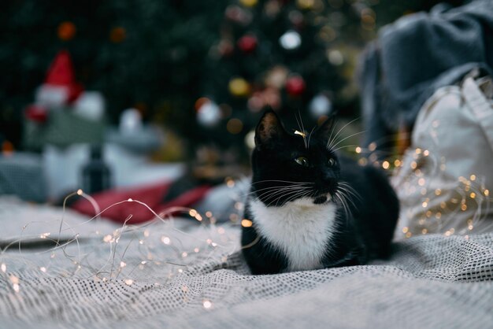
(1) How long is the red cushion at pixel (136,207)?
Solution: Approximately 0.39 m.
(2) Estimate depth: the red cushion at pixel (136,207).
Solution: Depth: 1.64 m.
